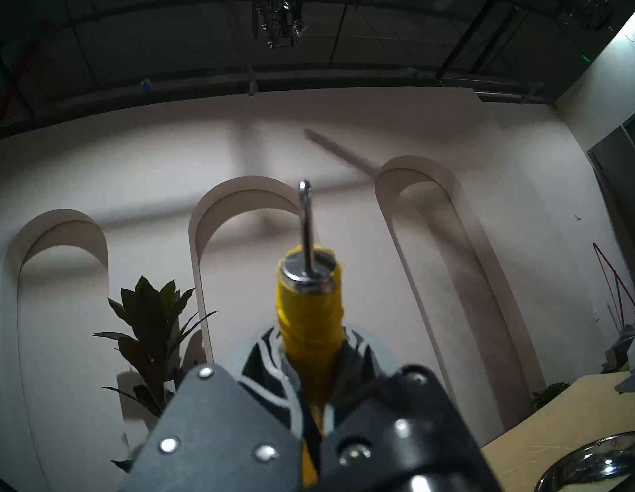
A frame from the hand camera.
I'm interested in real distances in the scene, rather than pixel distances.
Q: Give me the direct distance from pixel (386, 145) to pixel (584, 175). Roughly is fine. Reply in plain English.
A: Best guess: 3.0 meters.
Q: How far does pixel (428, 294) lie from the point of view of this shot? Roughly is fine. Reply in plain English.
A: Pixel (428, 294) sits about 2.0 meters away.
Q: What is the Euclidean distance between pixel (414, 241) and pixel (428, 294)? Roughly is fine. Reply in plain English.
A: About 0.4 meters.
